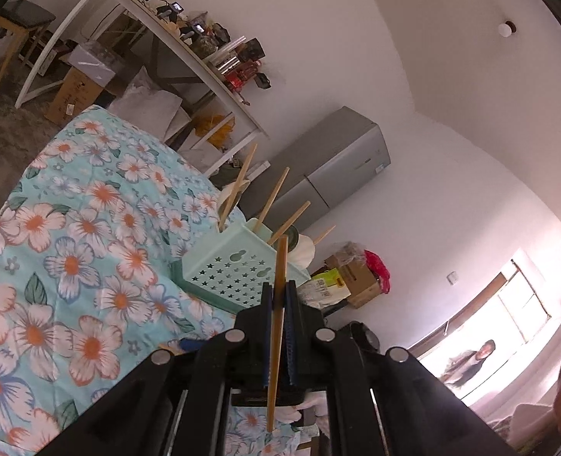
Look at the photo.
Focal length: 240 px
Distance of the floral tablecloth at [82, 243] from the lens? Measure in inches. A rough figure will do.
around 7 in

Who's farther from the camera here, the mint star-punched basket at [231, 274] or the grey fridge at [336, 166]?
the grey fridge

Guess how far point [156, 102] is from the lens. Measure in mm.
around 1127 mm

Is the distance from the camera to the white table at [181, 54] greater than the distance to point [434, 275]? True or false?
false

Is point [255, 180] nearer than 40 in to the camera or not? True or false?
false

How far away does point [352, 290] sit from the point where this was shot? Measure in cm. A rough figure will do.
around 175 cm

